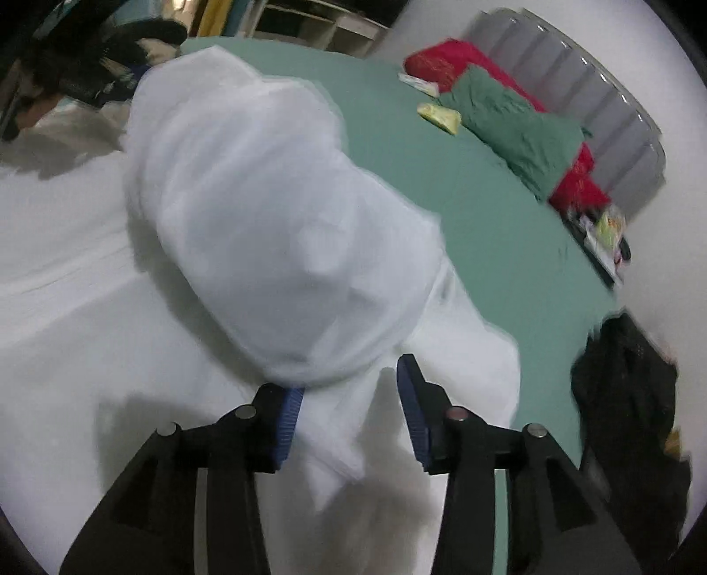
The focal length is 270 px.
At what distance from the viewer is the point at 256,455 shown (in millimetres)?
62

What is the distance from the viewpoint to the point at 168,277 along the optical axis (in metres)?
0.12

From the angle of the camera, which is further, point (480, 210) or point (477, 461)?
point (480, 210)

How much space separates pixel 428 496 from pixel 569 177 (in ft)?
3.51

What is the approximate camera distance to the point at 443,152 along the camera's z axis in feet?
1.35

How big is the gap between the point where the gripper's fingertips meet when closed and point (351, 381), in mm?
8

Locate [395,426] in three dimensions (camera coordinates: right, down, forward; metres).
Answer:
(0.023, 0.069, 0.128)

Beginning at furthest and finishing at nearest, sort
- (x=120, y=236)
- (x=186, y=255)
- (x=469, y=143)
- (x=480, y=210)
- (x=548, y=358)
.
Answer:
(x=469, y=143)
(x=480, y=210)
(x=548, y=358)
(x=120, y=236)
(x=186, y=255)

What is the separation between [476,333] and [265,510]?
0.17m

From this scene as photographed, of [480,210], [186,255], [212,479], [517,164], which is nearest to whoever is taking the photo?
[212,479]

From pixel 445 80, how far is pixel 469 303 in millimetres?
1228

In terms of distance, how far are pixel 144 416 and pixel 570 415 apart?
0.35m

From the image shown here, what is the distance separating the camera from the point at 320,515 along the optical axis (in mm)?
92

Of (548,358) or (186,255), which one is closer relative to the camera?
(186,255)

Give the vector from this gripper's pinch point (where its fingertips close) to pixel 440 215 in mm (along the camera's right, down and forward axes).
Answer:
(93, -119, 140)

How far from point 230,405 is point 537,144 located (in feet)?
3.37

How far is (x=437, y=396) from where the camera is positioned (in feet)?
0.29

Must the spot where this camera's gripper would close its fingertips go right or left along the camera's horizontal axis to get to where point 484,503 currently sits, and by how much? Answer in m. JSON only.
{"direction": "right", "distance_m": 0.028}

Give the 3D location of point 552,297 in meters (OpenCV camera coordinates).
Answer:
(0.281, 0.006, 0.306)

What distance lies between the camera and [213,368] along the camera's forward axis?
0.358 feet

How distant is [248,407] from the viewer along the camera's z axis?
0.255 feet

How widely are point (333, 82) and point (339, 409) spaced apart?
570 millimetres

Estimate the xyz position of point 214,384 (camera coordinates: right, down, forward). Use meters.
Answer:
(-0.061, 0.041, 0.106)

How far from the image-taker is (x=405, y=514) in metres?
0.10

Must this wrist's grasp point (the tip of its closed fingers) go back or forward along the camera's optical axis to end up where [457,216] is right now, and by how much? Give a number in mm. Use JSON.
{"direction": "forward", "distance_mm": 157}

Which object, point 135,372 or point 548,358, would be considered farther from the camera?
point 548,358

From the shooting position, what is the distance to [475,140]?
649 mm
